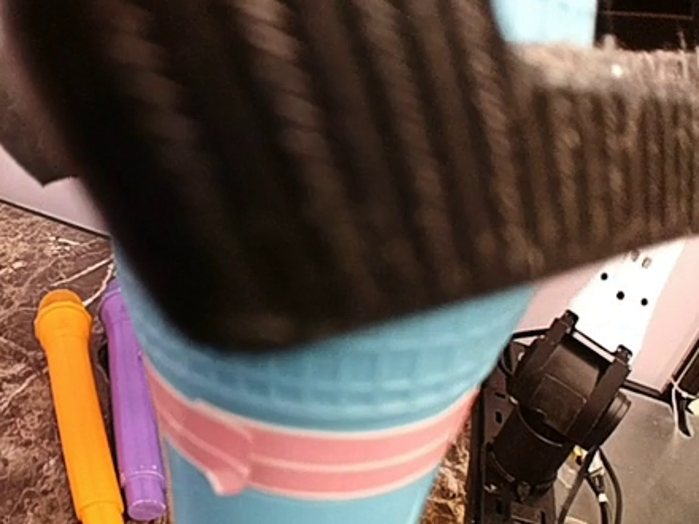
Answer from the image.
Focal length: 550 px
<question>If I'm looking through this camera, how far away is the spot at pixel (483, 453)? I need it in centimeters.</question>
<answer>43.5 cm or so.</answer>
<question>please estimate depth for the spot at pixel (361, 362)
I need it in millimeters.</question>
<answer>About 40 mm from the camera.</answer>
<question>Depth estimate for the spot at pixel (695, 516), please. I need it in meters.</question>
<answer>It's about 0.435 m away.</answer>
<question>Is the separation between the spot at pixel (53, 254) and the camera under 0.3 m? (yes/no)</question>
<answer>no</answer>
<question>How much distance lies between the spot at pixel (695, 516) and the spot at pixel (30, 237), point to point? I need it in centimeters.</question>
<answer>Approximately 78.2 cm.</answer>
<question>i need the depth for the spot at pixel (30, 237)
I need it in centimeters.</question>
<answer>The depth is 55.1 cm.</answer>
